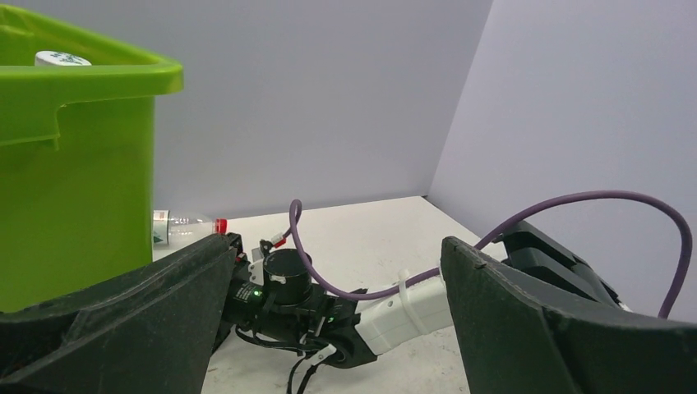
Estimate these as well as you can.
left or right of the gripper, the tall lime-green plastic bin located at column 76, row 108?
left
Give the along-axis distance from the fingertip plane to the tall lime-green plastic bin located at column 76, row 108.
4.2 inches
